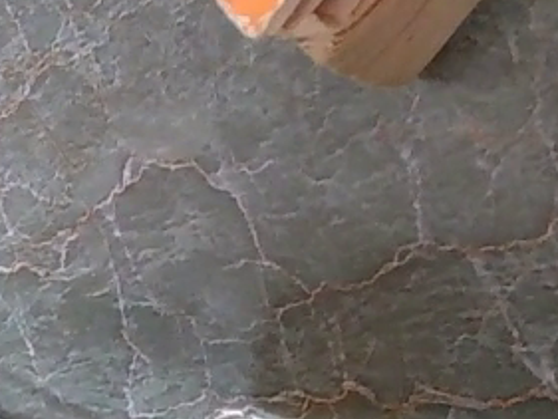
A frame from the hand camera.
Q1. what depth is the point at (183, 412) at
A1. 4.6 inches

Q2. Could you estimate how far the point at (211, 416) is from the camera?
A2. 4.5 inches

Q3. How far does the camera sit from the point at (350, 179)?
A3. 3.9 inches

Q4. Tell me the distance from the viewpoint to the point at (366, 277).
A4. 3.9 inches

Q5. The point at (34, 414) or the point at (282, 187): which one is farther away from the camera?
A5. the point at (34, 414)

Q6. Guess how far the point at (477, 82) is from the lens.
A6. 3.5 inches

